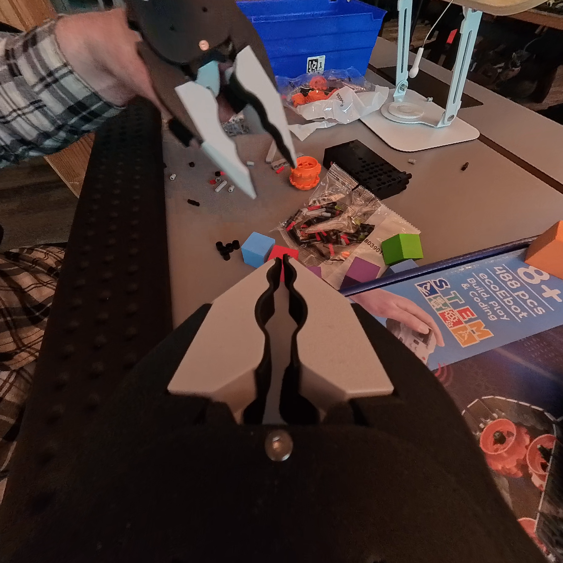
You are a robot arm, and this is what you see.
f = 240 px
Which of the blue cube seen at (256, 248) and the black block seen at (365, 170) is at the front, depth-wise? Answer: blue cube
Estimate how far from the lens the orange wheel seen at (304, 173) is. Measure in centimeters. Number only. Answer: 29.9
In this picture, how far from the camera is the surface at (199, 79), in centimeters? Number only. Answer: 20.8
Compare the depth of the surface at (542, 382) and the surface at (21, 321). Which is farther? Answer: surface at (21, 321)
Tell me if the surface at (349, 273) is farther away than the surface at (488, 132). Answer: No.
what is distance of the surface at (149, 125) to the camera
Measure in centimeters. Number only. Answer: 37.7
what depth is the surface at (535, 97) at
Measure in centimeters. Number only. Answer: 212.7
